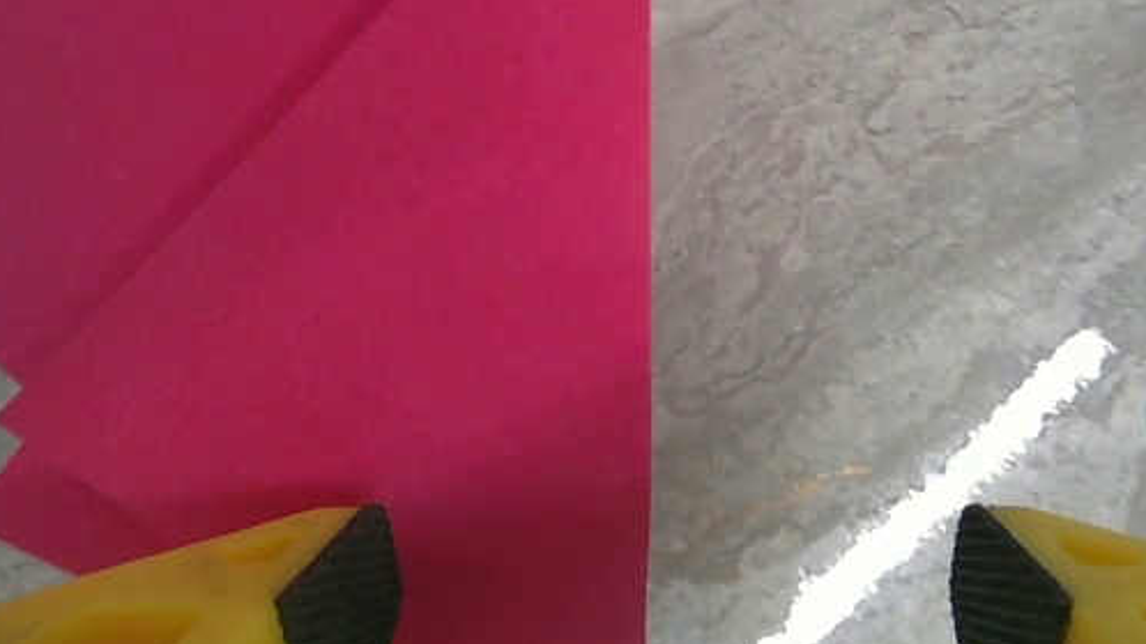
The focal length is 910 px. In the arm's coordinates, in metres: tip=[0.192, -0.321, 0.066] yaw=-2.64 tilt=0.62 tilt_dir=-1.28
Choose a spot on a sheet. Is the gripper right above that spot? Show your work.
Sheet: pixel (350, 123)
Going straight down, the gripper lands at: (628, 488)
Offset right in the image ~ -0.035 m
Offset up in the image ~ 0.045 m
Image right, in the arm's axes = (cos(yaw), sin(yaw)) = (cos(-2.64), sin(-2.64)) = (-0.877, -0.481)
Image up, in the arm's axes = (-sin(yaw), cos(yaw)) = (0.481, -0.877)
Move = offset right * image right + offset up * image up = -0.035 * (-0.877, -0.481) + 0.045 * (0.481, -0.877) = (0.052, -0.023) m
Goal = tip + move = (0.192, -0.321) + (0.052, -0.023) = (0.244, -0.344) m
Length of the move = sqrt(0.052**2 + (-0.023)**2) = 0.057 m
Lined up (within 0.02 m)? 0.057 >= 0.02, so no
